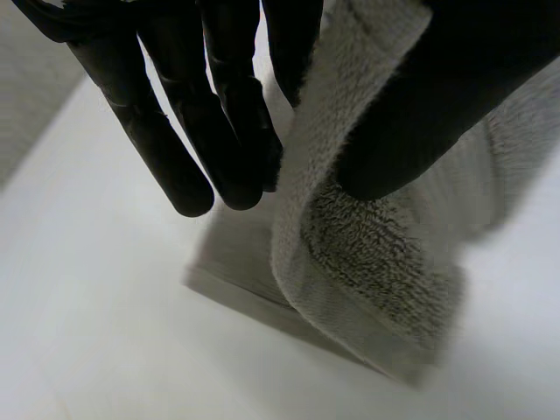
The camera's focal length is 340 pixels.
Is pixel 30,129 nearer the camera than pixel 535,395, or is it the reverse?
Of the two, pixel 30,129 and pixel 535,395, the one nearest the camera is pixel 535,395.
Estimate the camera's range to pixel 158,230.
Pixel 158,230 sits 34.2 cm from the camera.
What's the range from the camera to pixel 68,249?
Pixel 68,249 is at a depth of 40.9 cm.
Need to know the nearer one: pixel 244,327 or pixel 17,377.
In the comparison between pixel 244,327 and pixel 17,377, the closer to the camera is pixel 244,327.
Kindly provide the distance between pixel 17,377 and pixel 30,129.
Pixel 17,377 and pixel 30,129 are 39.9 cm apart.
